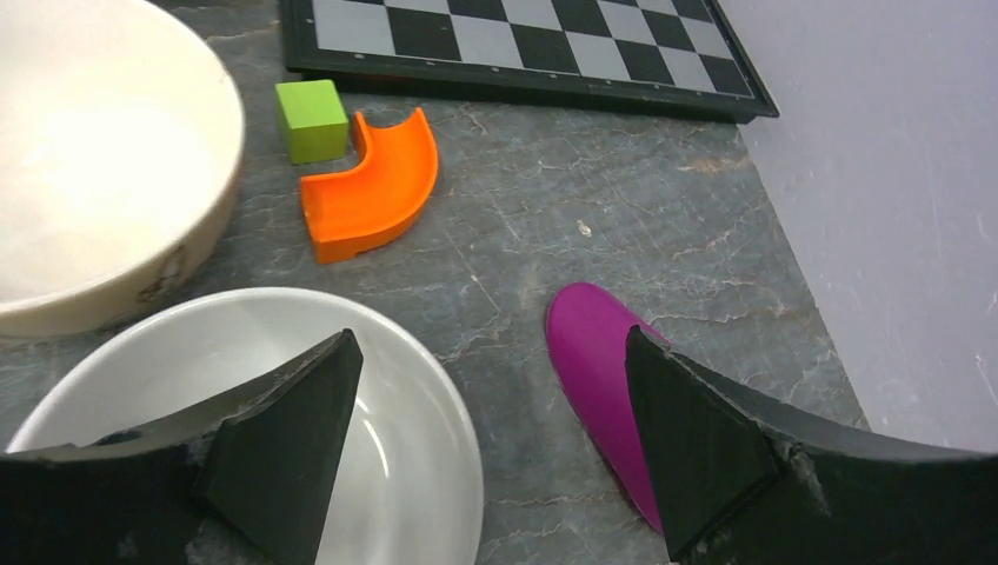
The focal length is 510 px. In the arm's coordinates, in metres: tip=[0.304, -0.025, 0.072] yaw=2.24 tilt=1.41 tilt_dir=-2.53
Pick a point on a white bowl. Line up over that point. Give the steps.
White bowl: pixel (412, 446)
Spot straight below the gripper: (440, 400)
Gap right in the picture ≈ -0.014 m
Gap up in the picture ≈ -0.022 m
Picture right, in the arm's axes = (cos(yaw), sin(yaw)) = (cos(2.24), sin(2.24)) = (-0.620, 0.784)
Picture up, in the arm's axes = (-sin(yaw), cos(yaw)) = (-0.784, -0.620)
Move = gap right × picture right + gap up × picture up = -0.014 × (-0.620, 0.784) + (-0.022) × (-0.784, -0.620) = (0.026, 0.003) m
Target = tip + move = (0.304, -0.025) + (0.026, 0.003) = (0.330, -0.022) m
Length of the move = √(0.026² + 0.003²) = 0.026 m
Already lined up (within 0.02 m)? 0.026 ≥ 0.02, so no
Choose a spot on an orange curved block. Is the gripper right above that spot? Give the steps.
Orange curved block: pixel (367, 188)
Spot straight below the gripper: (440, 400)
Gap right in the picture ≈ -0.040 m
Gap up in the picture ≈ 0.084 m
Picture right, in the arm's axes = (cos(yaw), sin(yaw)) = (cos(2.24), sin(2.24)) = (-0.620, 0.784)
Picture up, in the arm's axes = (-sin(yaw), cos(yaw)) = (-0.784, -0.620)
Move = gap right × picture right + gap up × picture up = -0.040 × (-0.620, 0.784) + 0.084 × (-0.784, -0.620) = (-0.041, -0.083) m
Target = tip + move = (0.304, -0.025) + (-0.041, -0.083) = (0.263, -0.108) m
Length of the move = √((-0.041)² + (-0.083)²) = 0.093 m
Lined up (within 0.02 m)? 0.093 ≥ 0.02, so no
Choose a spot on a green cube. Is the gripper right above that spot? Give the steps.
Green cube: pixel (312, 120)
Spot straight below the gripper: (440, 400)
Gap right in the picture ≈ -0.067 m
Gap up in the picture ≈ 0.105 m
Picture right, in the arm's axes = (cos(yaw), sin(yaw)) = (cos(2.24), sin(2.24)) = (-0.620, 0.784)
Picture up, in the arm's axes = (-sin(yaw), cos(yaw)) = (-0.784, -0.620)
Move = gap right × picture right + gap up × picture up = -0.067 × (-0.620, 0.784) + 0.105 × (-0.784, -0.620) = (-0.041, -0.118) m
Target = tip + move = (0.304, -0.025) + (-0.041, -0.118) = (0.263, -0.143) m
Length of the move = √((-0.041)² + (-0.118)²) = 0.125 m
Lined up (within 0.02 m)? 0.125 ≥ 0.02, so no
